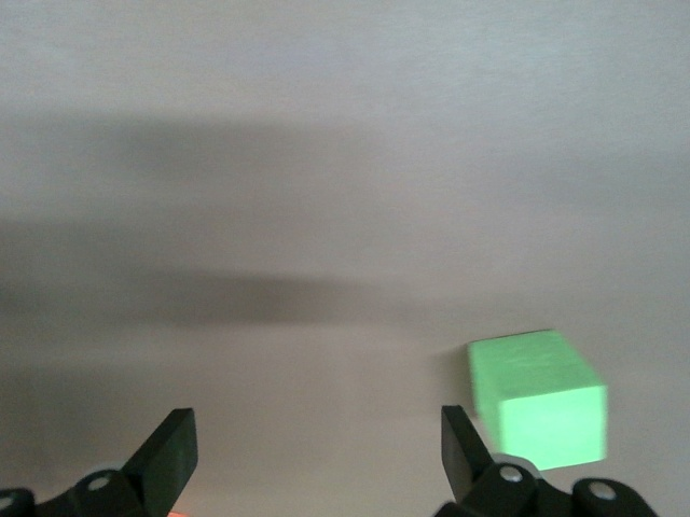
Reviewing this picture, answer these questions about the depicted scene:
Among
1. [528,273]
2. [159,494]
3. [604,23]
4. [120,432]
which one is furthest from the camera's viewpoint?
[120,432]

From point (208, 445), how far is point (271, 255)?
16.5 cm

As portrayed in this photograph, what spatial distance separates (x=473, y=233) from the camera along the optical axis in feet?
0.849

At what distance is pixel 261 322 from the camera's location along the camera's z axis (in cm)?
27.8

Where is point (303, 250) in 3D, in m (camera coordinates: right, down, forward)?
(-0.027, -0.006, 0.260)

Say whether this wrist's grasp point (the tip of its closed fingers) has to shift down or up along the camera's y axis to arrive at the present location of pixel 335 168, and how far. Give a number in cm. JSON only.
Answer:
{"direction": "up", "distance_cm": 11.3}

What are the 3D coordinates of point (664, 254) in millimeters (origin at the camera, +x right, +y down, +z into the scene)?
(205, -4, 267)

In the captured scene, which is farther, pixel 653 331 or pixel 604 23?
pixel 653 331

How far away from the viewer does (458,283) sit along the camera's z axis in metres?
0.271

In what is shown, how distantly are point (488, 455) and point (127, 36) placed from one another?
0.250m

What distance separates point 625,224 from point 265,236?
224 millimetres

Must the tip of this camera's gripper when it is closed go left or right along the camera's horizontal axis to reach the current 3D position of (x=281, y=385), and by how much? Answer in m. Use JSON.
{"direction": "left", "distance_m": 0.036}

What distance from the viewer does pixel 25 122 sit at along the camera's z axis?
0.228m

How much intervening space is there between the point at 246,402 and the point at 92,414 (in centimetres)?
11.4

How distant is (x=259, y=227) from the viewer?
0.254 meters

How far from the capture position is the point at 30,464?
1.043 ft

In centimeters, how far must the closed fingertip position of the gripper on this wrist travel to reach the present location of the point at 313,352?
12.4

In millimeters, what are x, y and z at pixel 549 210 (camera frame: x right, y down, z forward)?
(123, -30, 254)

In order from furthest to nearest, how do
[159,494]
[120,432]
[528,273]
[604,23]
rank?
[120,432] → [528,273] → [604,23] → [159,494]

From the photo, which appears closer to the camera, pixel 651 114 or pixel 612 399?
pixel 651 114

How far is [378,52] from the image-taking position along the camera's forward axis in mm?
220

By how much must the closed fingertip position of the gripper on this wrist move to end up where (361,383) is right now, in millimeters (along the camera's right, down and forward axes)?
(21, 29, 135)

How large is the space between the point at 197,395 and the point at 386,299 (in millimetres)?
153

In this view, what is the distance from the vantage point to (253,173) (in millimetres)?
242

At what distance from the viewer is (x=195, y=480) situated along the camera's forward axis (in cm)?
32.8

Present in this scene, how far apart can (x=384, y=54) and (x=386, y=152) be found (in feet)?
0.168

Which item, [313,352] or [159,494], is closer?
[159,494]
